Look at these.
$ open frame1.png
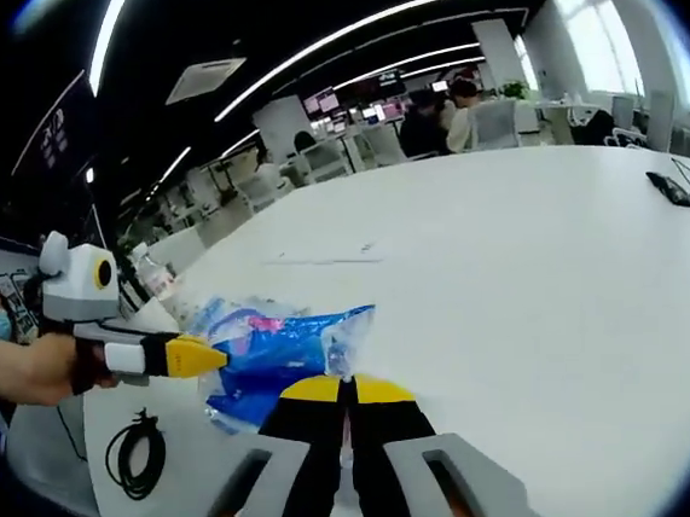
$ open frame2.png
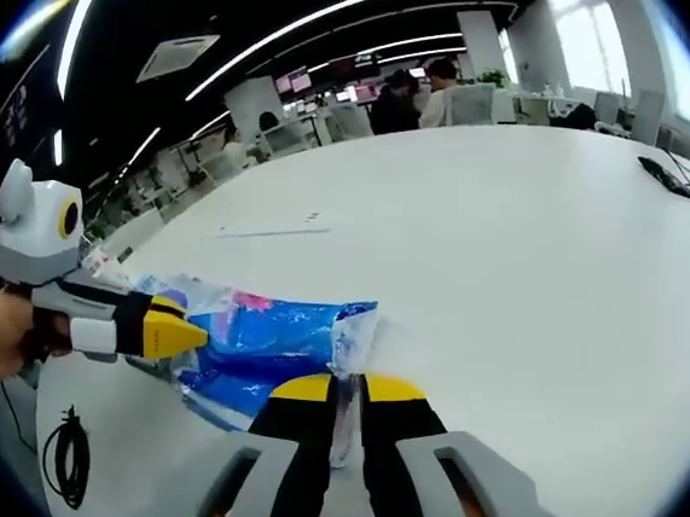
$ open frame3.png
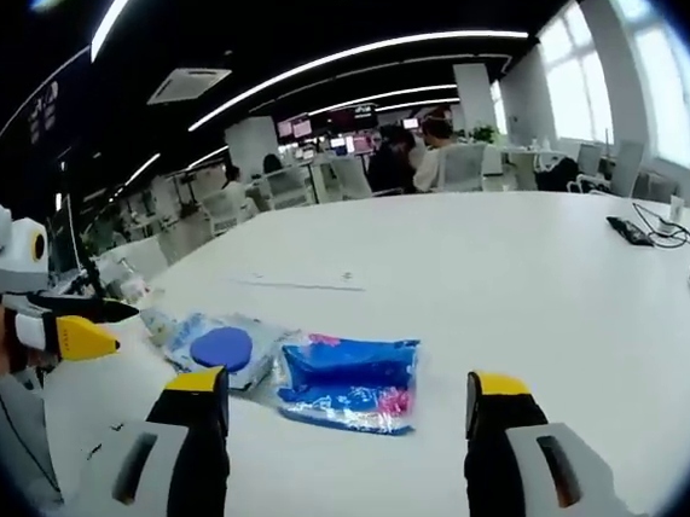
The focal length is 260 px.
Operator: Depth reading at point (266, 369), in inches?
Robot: approximately 9.8 in
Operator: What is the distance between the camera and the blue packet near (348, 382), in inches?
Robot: approximately 8.5 in
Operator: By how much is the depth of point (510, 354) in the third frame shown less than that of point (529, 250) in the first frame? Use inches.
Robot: 1.7 in
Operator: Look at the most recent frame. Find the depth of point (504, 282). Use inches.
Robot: approximately 12.5 in
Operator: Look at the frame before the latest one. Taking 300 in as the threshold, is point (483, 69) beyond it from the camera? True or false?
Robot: false
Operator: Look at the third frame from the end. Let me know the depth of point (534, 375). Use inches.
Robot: approximately 5.4 in
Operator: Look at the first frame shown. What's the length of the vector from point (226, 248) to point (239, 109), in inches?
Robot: approximately 203.4 in
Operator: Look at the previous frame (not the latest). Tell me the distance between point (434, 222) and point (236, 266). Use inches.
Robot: approximately 9.0 in
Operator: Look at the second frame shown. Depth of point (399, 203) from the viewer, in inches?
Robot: approximately 11.6 in
